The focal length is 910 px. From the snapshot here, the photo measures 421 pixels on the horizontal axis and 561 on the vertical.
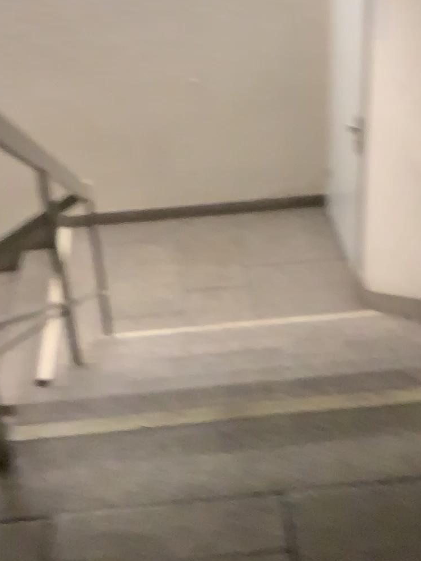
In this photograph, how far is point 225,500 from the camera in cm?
193

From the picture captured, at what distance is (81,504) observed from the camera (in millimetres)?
1963

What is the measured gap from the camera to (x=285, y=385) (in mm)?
2483

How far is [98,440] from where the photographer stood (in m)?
2.17

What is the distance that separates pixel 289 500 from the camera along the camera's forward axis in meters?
1.92

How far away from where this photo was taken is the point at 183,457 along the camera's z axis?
206 centimetres

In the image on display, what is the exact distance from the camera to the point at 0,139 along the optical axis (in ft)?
6.88
